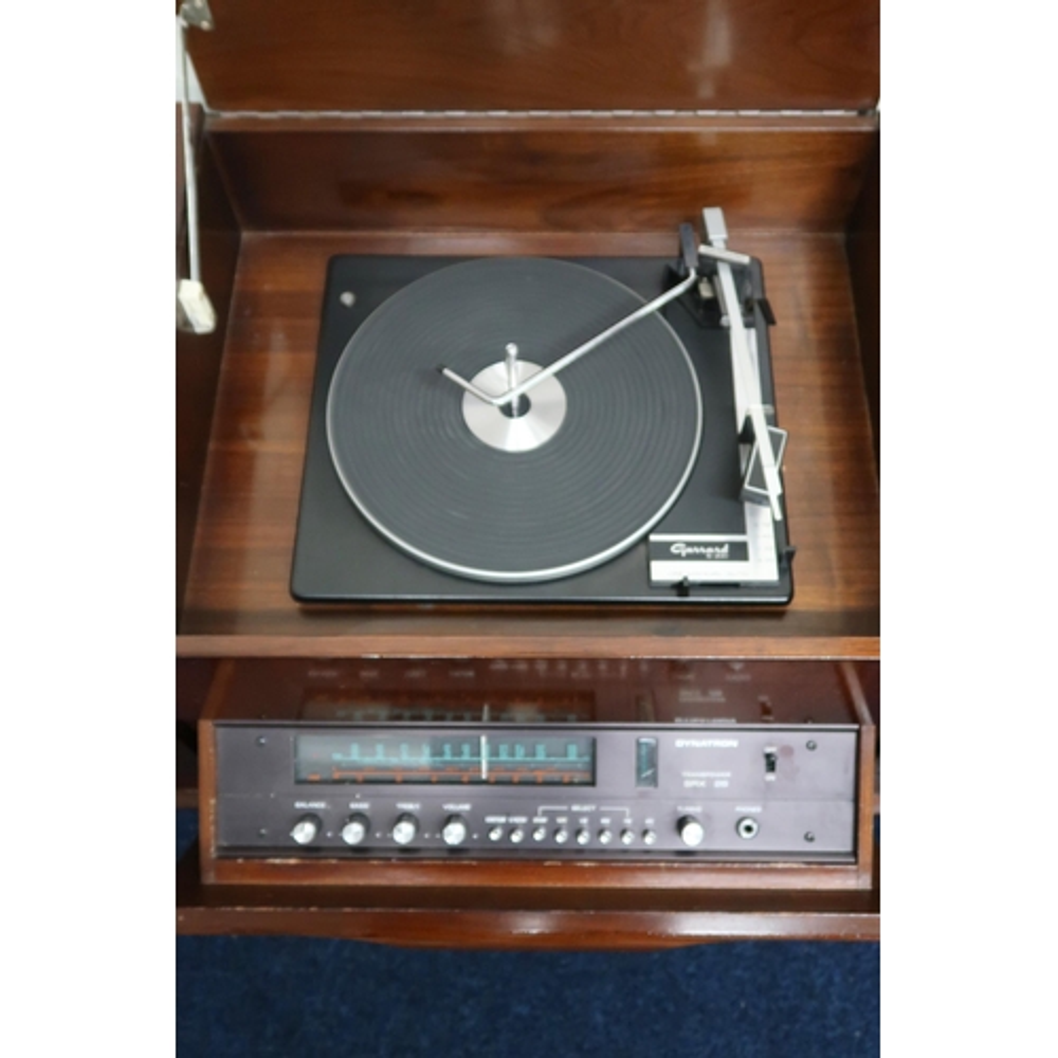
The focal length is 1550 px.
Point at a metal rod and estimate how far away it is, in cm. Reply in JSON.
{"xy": [189, 157], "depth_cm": 107.1}
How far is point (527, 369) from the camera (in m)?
1.104
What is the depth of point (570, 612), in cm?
105.1
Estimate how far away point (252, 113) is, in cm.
114.6
